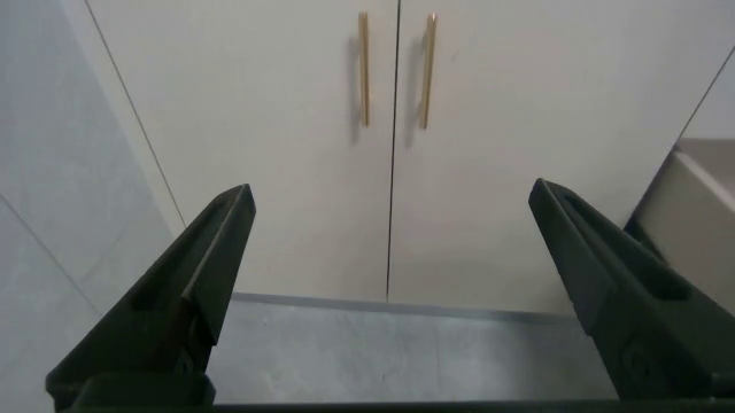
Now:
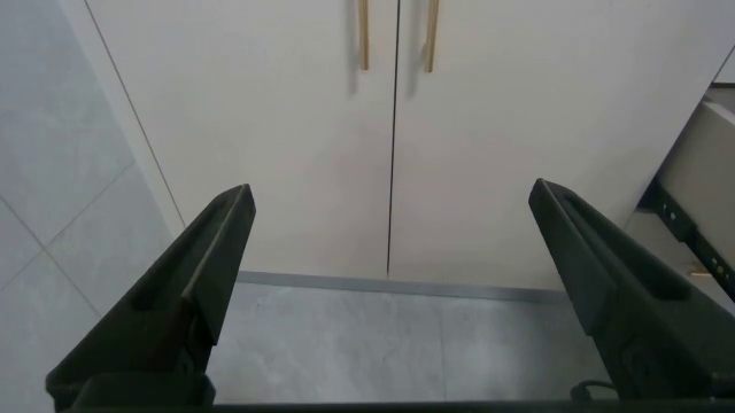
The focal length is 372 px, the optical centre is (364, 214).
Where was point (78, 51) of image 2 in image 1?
[103, 104]
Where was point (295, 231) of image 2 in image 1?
[301, 259]
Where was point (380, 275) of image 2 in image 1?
[380, 298]
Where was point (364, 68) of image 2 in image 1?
[365, 122]
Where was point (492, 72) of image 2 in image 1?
[481, 127]
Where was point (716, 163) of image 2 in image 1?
[684, 210]
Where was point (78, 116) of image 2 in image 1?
[103, 163]
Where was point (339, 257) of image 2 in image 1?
[341, 282]
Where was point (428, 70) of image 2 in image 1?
[424, 126]
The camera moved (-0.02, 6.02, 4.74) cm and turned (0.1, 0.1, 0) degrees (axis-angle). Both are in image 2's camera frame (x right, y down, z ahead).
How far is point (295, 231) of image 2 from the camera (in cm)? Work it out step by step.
Match in image 1: (301, 259)
Lens distortion: small
With the camera's turn undone = (301, 259) rotated by (-0.1, -0.1, 0) degrees = (300, 260)
Parallax in y = 260 - 231 = 29 px
Pixels from centre = 260 - 214 = 46 px
Depth = (focal length * move down - pixels from centre * move ahead) / parallax = (372 * 6.02 - 46 * 4.74) / 29 = (2239.44 - 218.04) / 29 = 2021.4 / 29 = 69.7 cm
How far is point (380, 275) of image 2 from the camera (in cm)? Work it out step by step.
Match in image 1: (380, 298)
Lens distortion: small
With the camera's turn undone = (380, 298) rotated by (-0.1, -0.1, 0) degrees = (379, 299)
Parallax in y = 299 - 275 = 24 px
Pixels from centre = 299 - 214 = 85 px
Depth = (focal length * move down - pixels from centre * move ahead) / parallax = (372 * 6.02 - 85 * 4.74) / 24 = (2239.44 - 402.9) / 24 = 1836.54 / 24 = 76.5 cm
